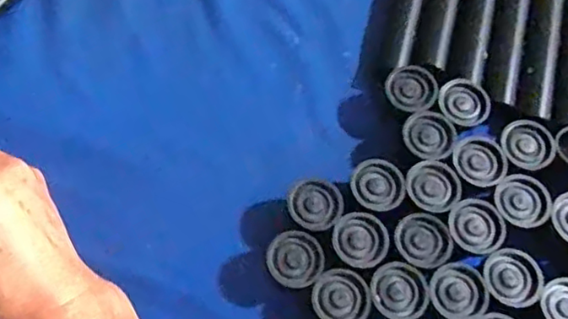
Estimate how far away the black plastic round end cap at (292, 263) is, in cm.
37.9
